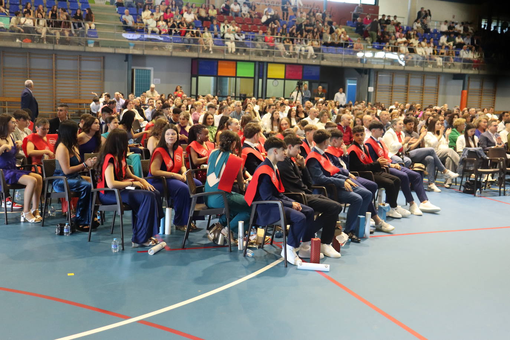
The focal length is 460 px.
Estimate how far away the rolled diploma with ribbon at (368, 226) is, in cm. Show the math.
Opposite edges: (369, 212), (367, 238)
Physical size ≈ 30.9 cm
Size in pixels = √((369 - 367)² + (238 - 212)²) = 26 px
Depth = focal length · physical size / size in pixels = 460 · 30.9 / 26 = 546.7 cm
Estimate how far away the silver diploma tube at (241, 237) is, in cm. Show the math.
Opposite edges: (240, 220), (241, 250)
Physical size ≈ 30.2 cm
Size in pixels = √((241 - 240)² + (250 - 220)²) = 30 px
Depth = focal length · physical size / size in pixels = 460 · 30.2 / 30 = 463.1 cm
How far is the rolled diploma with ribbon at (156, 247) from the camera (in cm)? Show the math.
Opposite edges: (148, 253), (166, 242)
Physical size ≈ 20.5 cm
Size in pixels = √((166 - 148)² + (253 - 242)²) = 21 px
Depth = focal length · physical size / size in pixels = 460 · 20.5 / 21 = 449.0 cm
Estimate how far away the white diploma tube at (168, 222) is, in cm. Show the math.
Opposite edges: (168, 207), (167, 234)
Physical size ≈ 30.5 cm
Size in pixels = √((168 - 167)² + (234 - 207)²) = 27 px
Depth = focal length · physical size / size in pixels = 460 · 30.5 / 27 = 519.6 cm
